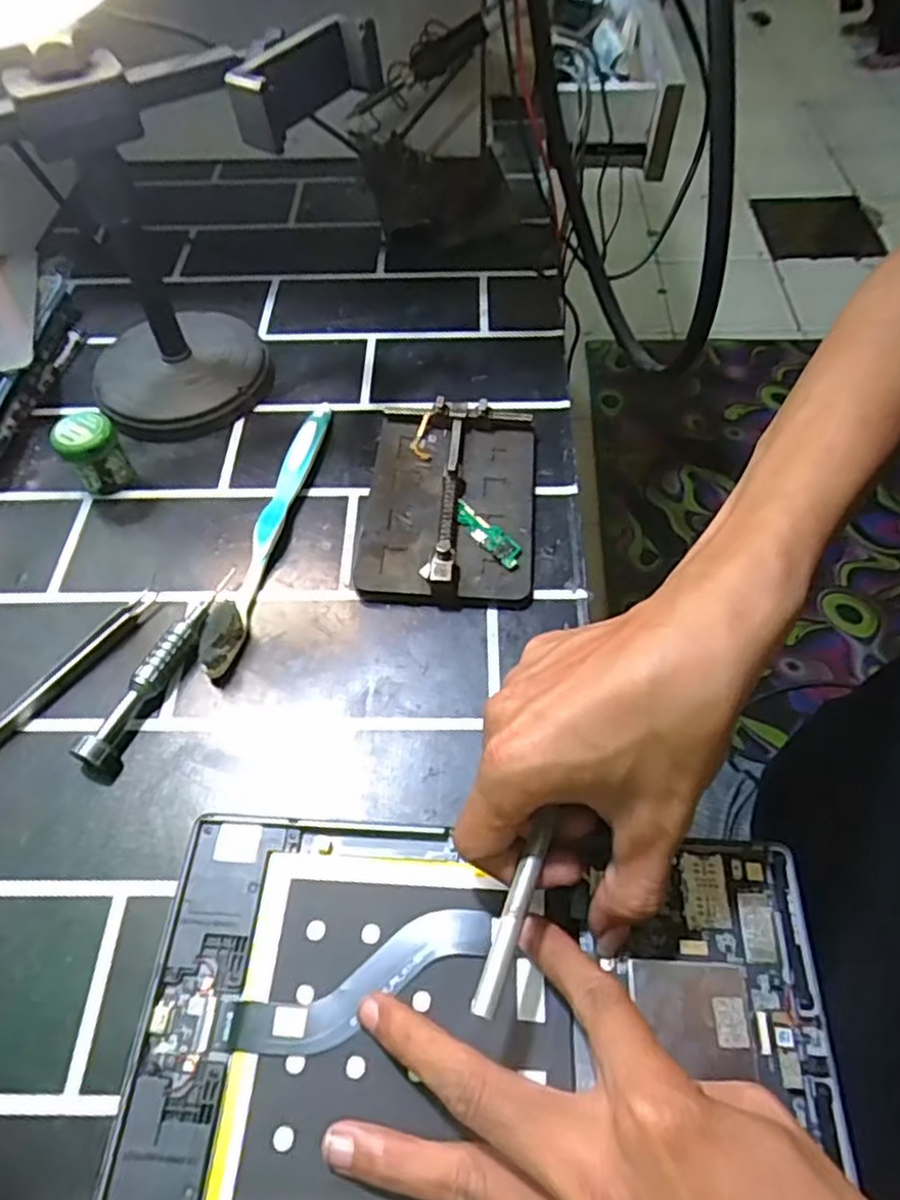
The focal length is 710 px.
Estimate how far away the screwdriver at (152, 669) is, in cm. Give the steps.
Opposite edges: (234, 568), (81, 765)
Physical size across the view ≈ 11.7 cm
Size in pixels = sqrt((234 - 81)^2 + (765 - 568)^2) = 249 px
Distance from the camera = focal length * physical size / size in pixels = 710 * 11.7 / 249 = 33.4 cm
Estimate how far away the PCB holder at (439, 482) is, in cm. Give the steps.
Opposite edges: (443, 400), (443, 605)
Physical size across the view ≈ 11.1 cm
Size in pixels = 605 - 400 = 205 px
Distance from the camera = focal length * physical size / size in pixels = 710 * 11.1 / 205 = 38.4 cm
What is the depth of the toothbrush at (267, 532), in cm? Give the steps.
Opposite edges: (318, 406), (211, 682)
Physical size across the view ≈ 15.7 cm
Size in pixels = sqrt((318 - 211)^2 + (682 - 406)^2) = 296 px
Distance from the camera = focal length * physical size / size in pixels = 710 * 15.7 / 296 = 37.7 cm
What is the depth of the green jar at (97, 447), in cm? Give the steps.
Opposite edges: (73, 413), (108, 495)
Physical size across the view ≈ 4.9 cm
Size in pixels = sqrt((108 - 73)^2 + (495 - 413)^2) = 89 px
Distance from the camera = focal length * physical size / size in pixels = 710 * 4.9 / 89 = 39.1 cm
